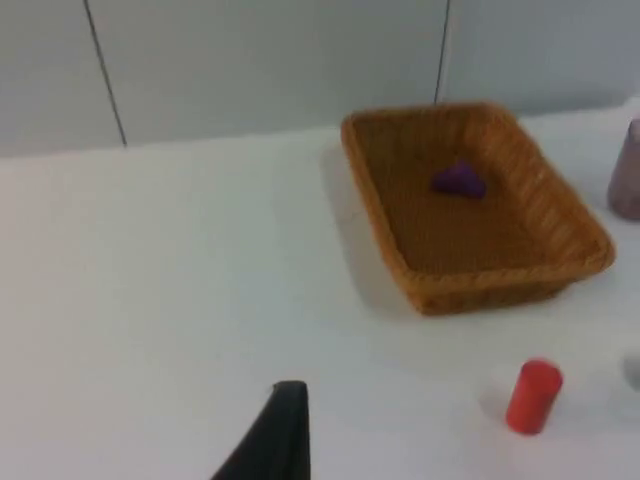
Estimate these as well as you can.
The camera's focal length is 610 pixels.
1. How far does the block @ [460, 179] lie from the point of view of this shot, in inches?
27
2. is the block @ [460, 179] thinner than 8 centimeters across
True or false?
True.
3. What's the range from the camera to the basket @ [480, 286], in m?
0.52
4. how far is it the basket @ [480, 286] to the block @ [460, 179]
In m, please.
0.20
